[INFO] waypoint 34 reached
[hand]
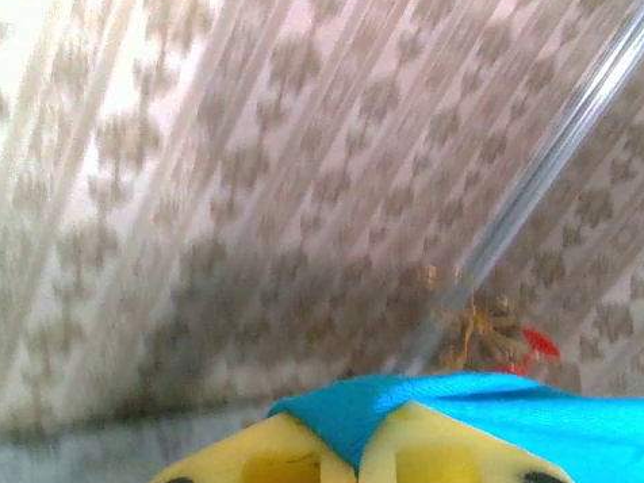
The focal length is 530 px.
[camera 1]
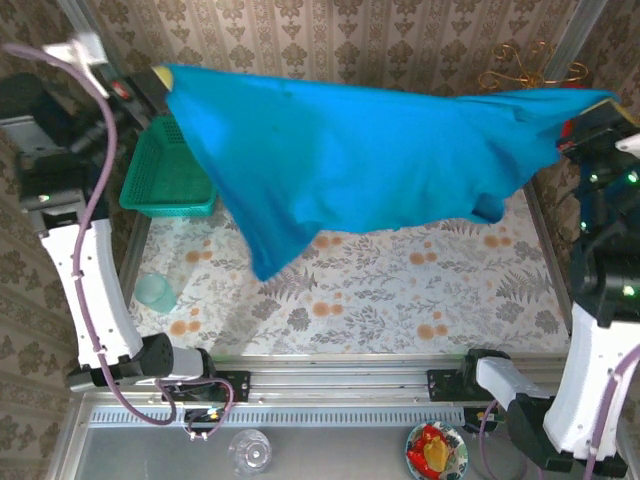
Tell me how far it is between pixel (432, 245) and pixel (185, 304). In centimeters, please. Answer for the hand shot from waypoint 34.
around 44.9 cm

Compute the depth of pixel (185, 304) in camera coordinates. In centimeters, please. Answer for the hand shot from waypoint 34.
around 72.0 cm

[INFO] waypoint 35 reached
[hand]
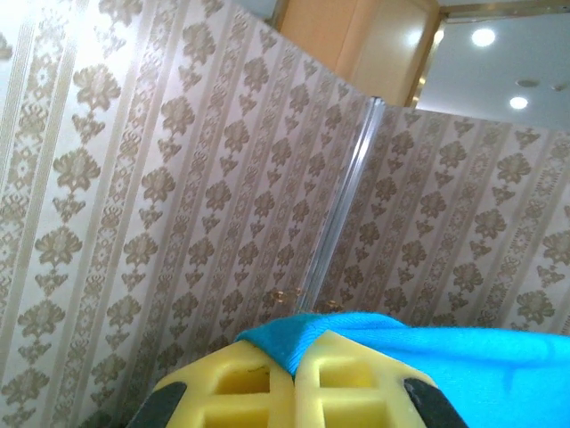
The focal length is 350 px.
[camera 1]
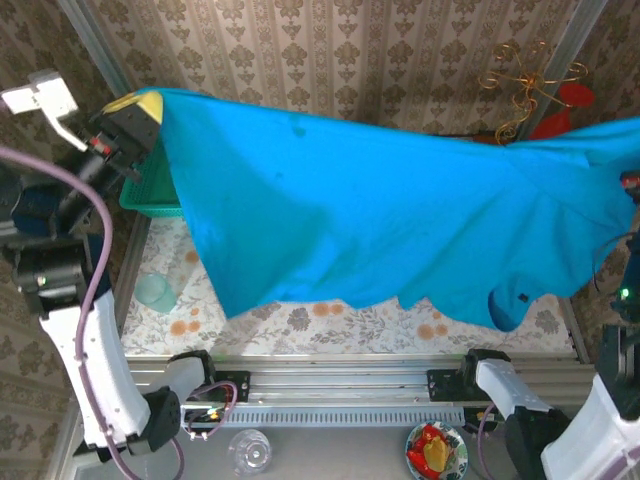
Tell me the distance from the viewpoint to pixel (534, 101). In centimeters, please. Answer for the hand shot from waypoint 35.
around 219.2 cm

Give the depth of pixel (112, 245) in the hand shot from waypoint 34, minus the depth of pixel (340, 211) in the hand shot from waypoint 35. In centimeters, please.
-44.5 cm

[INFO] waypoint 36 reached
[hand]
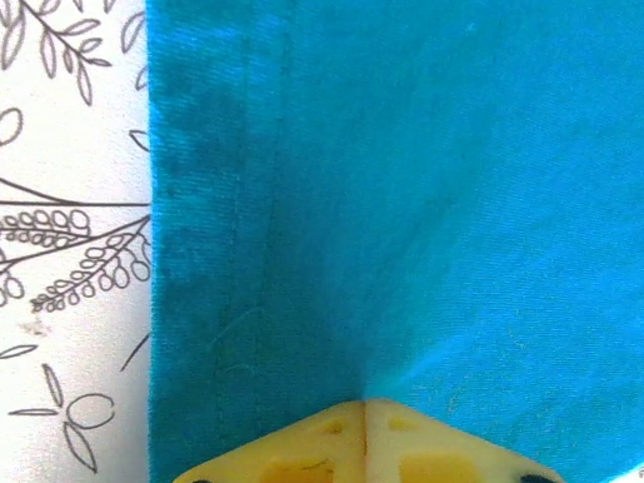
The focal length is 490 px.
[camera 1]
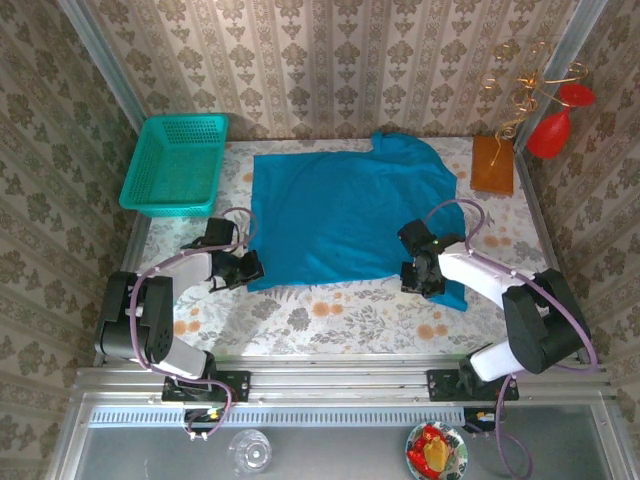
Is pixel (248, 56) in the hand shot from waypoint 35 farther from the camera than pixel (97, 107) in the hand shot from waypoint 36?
yes

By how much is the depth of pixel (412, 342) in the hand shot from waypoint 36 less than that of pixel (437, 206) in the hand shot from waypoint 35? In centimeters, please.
78.3 cm

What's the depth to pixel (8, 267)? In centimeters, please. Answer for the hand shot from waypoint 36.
around 7.1 cm

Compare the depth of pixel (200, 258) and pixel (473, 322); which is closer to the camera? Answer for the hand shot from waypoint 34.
pixel (200, 258)

